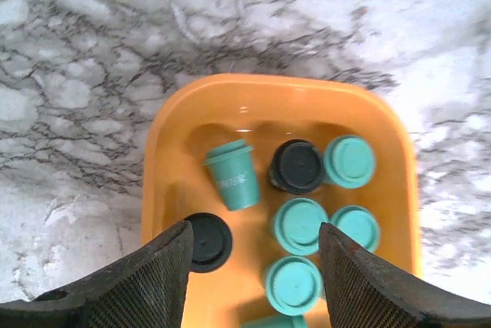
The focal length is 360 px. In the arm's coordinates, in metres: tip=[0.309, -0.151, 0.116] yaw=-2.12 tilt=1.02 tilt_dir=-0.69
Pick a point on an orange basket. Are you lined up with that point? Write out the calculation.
Orange basket: pixel (265, 110)
Spot straight below the gripper: (221, 229)
Error right in the image ≈ 0.029 m
Error up in the image ≈ 0.079 m
Image right, in the arm's axes = (cos(yaw), sin(yaw)) = (cos(-2.12), sin(-2.12)) = (-0.522, -0.853)
Image up, in the arm's axes = (-sin(yaw), cos(yaw)) = (0.853, -0.522)
Move = error right × image right + error up × image up = 0.029 × (-0.522, -0.853) + 0.079 × (0.853, -0.522) = (0.052, -0.066) m
Target = tip + move = (0.309, -0.151) + (0.052, -0.066) = (0.361, -0.217) m
Distance to move = √(0.052² + (-0.066)²) = 0.084 m
Lined up (within 0.02 m)? 0.084 ≥ 0.02, so no
